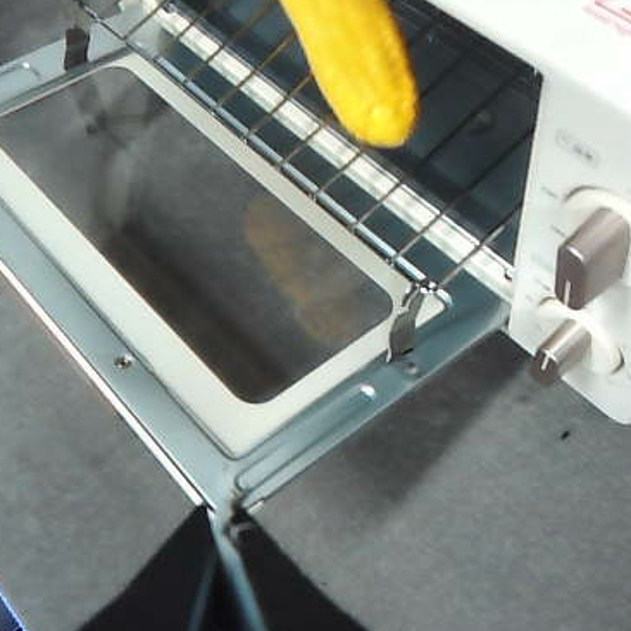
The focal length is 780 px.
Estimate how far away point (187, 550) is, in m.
0.11
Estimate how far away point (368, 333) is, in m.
0.33
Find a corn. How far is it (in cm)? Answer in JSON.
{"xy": [349, 31], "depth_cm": 27.4}
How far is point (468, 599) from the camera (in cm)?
34.5
